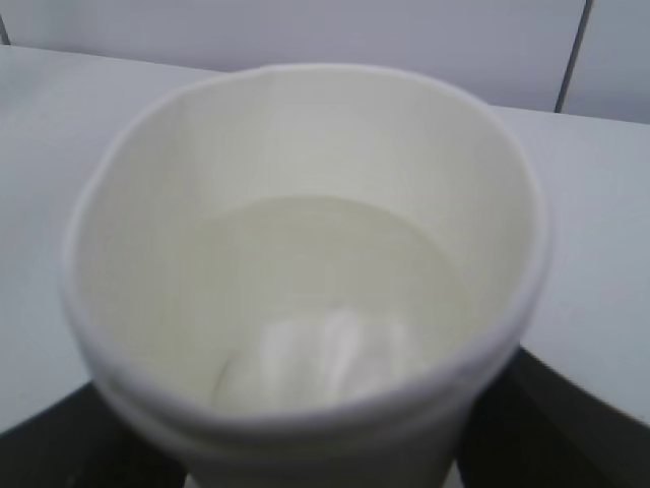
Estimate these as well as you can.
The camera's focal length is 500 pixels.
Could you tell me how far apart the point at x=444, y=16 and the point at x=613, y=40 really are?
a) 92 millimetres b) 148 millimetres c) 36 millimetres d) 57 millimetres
a
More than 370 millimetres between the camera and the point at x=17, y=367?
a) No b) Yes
a
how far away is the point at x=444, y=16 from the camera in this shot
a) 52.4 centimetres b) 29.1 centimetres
b
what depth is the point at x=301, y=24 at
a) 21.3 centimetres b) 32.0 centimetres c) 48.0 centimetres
b
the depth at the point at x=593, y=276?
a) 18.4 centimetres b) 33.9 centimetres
a
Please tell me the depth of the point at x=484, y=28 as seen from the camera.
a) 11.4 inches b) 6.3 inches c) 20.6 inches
a
